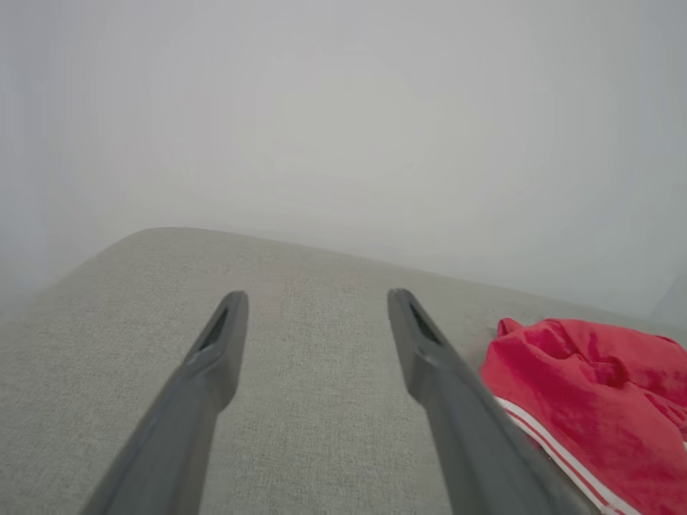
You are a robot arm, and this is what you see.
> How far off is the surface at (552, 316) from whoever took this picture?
Roughly 42.9 cm.
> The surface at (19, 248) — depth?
The camera is 62.2 cm from the surface at (19, 248).
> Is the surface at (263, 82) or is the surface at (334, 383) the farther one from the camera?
Looks like the surface at (263, 82).
